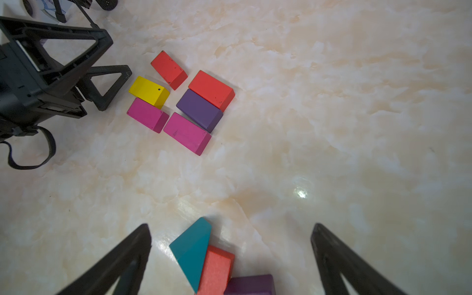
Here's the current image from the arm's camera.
Question: Please report the distance between the lens and the teal wedge located at column 191, row 250. [centimeters] Just the number.
Answer: 15.5

Question: to get to the loose red brick located at column 215, row 270, which way does the gripper go and how far on each axis
[centimeters]
Answer: left: 1.5, down: 8.7, forward: 2.8

Question: How far are the tips of the gripper jaws from the purple brick located at column 199, row 109? [centimeters] Just the number.
Answer: 15.4

Question: gap between jaw tips and the straight red brick located at column 211, row 89? [centimeters] Just the number.
Answer: 17.1

Question: Give the straight-line distance between the tilted red brick located at column 168, row 69 and the tool tip. [centimeters] Just the number.
Answer: 23.5

Question: How far away along the pointing direction is the purple wedge located at column 250, row 283 from the gripper fingertips? [centimeters] Just the number.
Answer: 1.8

